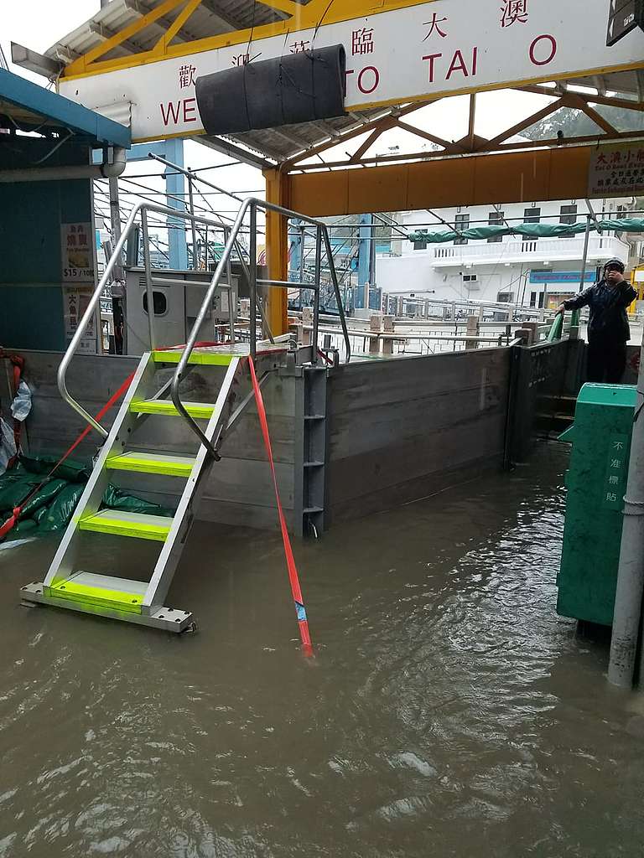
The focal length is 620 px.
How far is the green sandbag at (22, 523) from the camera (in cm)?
513.7
